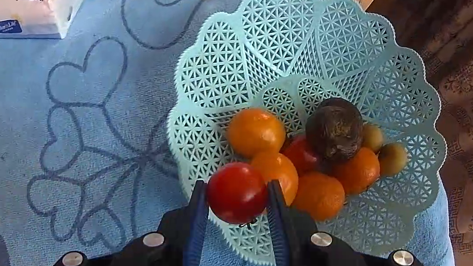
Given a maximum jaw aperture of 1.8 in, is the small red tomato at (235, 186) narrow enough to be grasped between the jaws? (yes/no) Yes
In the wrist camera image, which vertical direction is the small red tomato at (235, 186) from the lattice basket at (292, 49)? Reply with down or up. Down
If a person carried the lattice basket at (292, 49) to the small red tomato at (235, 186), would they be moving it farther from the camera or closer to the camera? Closer
